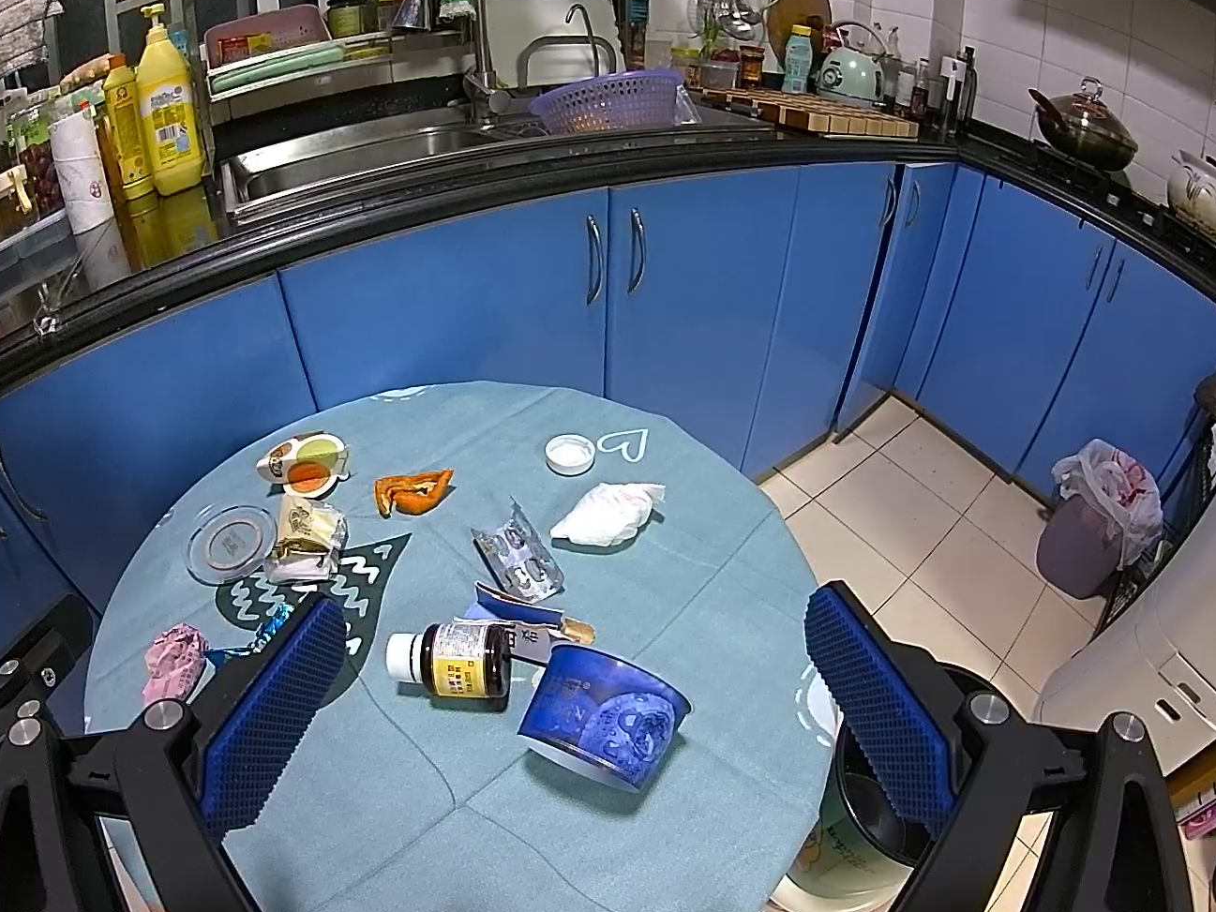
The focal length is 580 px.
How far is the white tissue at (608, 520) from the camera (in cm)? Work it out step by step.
Real size ≈ 4.6 cm
Edge pixels: (608, 484), (608, 547)
Size in pixels = 547 − 484 = 63 px
Depth = focal length × real size / size in pixels = 580 × 4.6 / 63 = 42.3 cm
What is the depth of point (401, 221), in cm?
49.8
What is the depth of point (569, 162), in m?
0.577
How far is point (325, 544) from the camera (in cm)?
38.5
